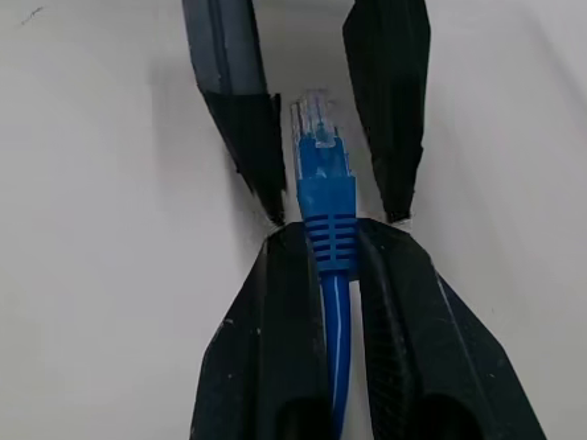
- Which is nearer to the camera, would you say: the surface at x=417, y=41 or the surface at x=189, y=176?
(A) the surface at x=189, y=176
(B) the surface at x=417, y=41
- (B)
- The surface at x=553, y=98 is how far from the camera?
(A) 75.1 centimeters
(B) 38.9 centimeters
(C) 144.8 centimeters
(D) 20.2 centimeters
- (D)
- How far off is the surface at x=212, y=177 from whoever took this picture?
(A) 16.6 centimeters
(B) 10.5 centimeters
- (A)
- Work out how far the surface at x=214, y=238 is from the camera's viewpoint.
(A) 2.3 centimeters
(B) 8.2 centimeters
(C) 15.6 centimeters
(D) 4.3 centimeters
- (C)
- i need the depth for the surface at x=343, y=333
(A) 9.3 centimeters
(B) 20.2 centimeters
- (A)
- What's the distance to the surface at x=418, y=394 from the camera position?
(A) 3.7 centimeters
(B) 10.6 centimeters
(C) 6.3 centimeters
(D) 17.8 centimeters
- (C)
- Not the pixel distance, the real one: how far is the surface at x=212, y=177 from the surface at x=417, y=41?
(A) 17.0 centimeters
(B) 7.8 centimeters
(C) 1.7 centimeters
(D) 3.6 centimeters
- (B)
